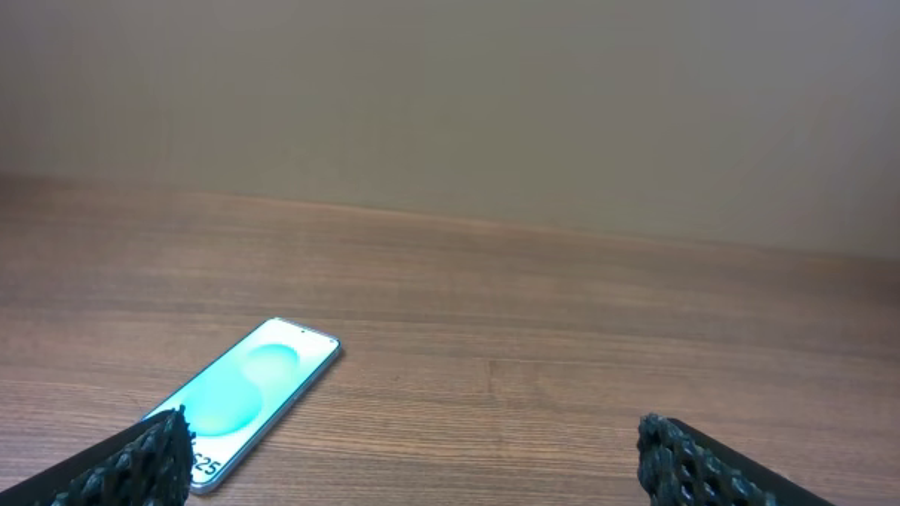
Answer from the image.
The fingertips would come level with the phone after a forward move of eighteen centimetres.
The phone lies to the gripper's left.
